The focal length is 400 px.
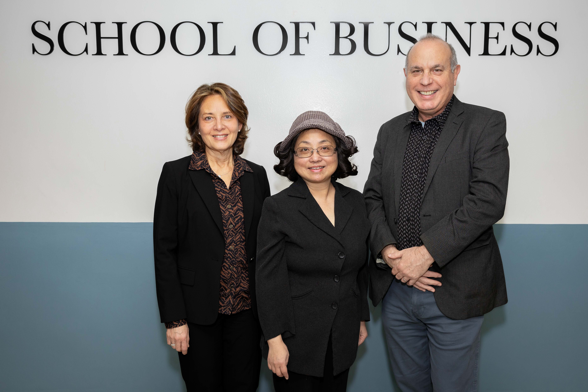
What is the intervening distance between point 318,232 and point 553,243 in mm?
1909

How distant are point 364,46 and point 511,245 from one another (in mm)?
1635

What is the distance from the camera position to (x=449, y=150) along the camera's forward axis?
1681mm

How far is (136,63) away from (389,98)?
1654 millimetres

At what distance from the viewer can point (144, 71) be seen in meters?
2.56

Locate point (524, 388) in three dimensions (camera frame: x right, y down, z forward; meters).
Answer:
(1.59, 1.33, 2.73)

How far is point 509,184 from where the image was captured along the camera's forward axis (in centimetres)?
265

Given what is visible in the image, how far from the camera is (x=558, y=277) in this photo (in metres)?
2.66

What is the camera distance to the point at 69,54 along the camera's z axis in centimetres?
256

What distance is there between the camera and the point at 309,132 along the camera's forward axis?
168 centimetres

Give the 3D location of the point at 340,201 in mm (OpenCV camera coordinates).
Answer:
(205, 26, 1748)

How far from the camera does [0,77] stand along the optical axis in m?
2.57

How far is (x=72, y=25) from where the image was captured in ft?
8.32

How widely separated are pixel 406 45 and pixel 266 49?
2.94 feet

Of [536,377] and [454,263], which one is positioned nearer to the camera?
[454,263]

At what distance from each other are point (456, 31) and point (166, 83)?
188cm

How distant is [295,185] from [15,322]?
7.64ft

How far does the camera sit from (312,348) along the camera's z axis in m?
1.62

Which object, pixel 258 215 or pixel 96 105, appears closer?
pixel 258 215

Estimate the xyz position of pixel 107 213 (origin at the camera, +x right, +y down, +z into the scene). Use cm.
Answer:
(-125, 12, 266)

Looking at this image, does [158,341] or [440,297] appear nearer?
[440,297]
